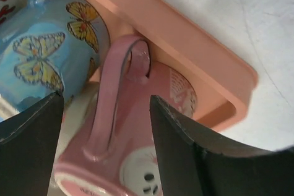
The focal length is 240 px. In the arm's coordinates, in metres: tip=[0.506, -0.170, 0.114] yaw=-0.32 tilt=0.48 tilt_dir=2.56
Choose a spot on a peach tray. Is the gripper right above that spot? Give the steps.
Peach tray: at (182, 52)
Spot straight below the gripper: (124, 72)
Gap right in the picture ≈ 0.029 m
Gap up in the picture ≈ 0.000 m
Picture right, in the arm's axes = (cos(yaw), sin(yaw)) = (cos(-0.32), sin(-0.32)) = (0.949, -0.315)
Picture up, in the arm's axes = (-sin(yaw), cos(yaw)) = (0.315, 0.949)
Move = gap right × picture right + gap up × picture up = 0.029 × (0.949, -0.315) + 0.000 × (0.315, 0.949) = (0.028, -0.009) m
Target = tip + move = (0.506, -0.170) + (0.028, -0.009) = (0.534, -0.179) m
Distance to move = √(0.028² + (-0.009)²) = 0.029 m
Lined up (within 0.02 m)? 0.029 ≥ 0.02, so no
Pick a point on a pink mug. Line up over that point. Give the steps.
Pink mug: at (124, 164)
Spot straight below the gripper: (124, 72)
Gap right in the picture ≈ 0.021 m
Gap up in the picture ≈ -0.036 m
Picture right, in the arm's axes = (cos(yaw), sin(yaw)) = (cos(-0.32), sin(-0.32)) = (0.949, -0.315)
Picture up, in the arm's axes = (-sin(yaw), cos(yaw)) = (0.315, 0.949)
Move = gap right × picture right + gap up × picture up = 0.021 × (0.949, -0.315) + (-0.036) × (0.315, 0.949) = (0.009, -0.041) m
Target = tip + move = (0.506, -0.170) + (0.009, -0.041) = (0.515, -0.211) m
Distance to move = √(0.009² + (-0.041)²) = 0.042 m
Already lined up (within 0.02 m)? 0.042 ≥ 0.02, so no
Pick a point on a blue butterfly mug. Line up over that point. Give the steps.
Blue butterfly mug: at (22, 57)
Spot straight below the gripper: (124, 72)
Gap right in the picture ≈ -0.058 m
Gap up in the picture ≈ 0.014 m
Picture right, in the arm's axes = (cos(yaw), sin(yaw)) = (cos(-0.32), sin(-0.32)) = (0.949, -0.315)
Picture up, in the arm's axes = (-sin(yaw), cos(yaw)) = (0.315, 0.949)
Move = gap right × picture right + gap up × picture up = -0.058 × (0.949, -0.315) + 0.014 × (0.315, 0.949) = (-0.051, 0.032) m
Target = tip + move = (0.506, -0.170) + (-0.051, 0.032) = (0.455, -0.138) m
Distance to move = √((-0.051)² + 0.032²) = 0.060 m
Already lined up (within 0.02 m)? 0.060 ≥ 0.02, so no
